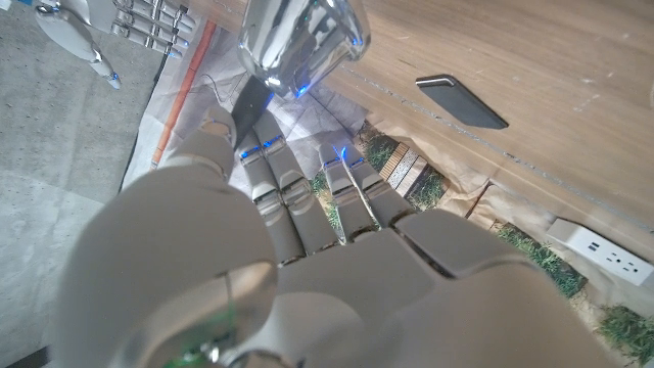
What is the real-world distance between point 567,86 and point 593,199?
0.876 feet

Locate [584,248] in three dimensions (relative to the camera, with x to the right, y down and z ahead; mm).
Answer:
(552, 115, 483)

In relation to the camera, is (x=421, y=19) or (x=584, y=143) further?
(x=584, y=143)

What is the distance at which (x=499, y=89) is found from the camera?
19.3 centimetres

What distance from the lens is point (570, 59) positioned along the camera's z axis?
129mm

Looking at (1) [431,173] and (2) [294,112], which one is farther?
(2) [294,112]

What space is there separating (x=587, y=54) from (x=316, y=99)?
0.623 metres

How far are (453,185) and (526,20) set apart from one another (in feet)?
1.716

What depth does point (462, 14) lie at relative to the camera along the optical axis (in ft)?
0.466

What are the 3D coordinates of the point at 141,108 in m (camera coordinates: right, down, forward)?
(-0.701, -0.288, 0.890)

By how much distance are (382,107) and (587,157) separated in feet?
1.147

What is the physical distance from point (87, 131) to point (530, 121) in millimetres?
1160

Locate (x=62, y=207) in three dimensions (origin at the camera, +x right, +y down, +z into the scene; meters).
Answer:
(-0.952, 0.060, 0.842)

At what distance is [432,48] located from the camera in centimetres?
19.4

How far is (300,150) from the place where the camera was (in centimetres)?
72.2

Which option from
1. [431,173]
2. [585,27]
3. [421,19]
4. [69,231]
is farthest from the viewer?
[69,231]

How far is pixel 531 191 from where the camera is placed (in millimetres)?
454

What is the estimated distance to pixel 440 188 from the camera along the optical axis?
0.592m

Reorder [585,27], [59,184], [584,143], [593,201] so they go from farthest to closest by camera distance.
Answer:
[59,184], [593,201], [584,143], [585,27]

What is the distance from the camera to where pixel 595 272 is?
512 millimetres

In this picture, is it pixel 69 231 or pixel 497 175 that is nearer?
pixel 497 175

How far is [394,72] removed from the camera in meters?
0.285

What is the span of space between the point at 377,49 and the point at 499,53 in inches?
5.08
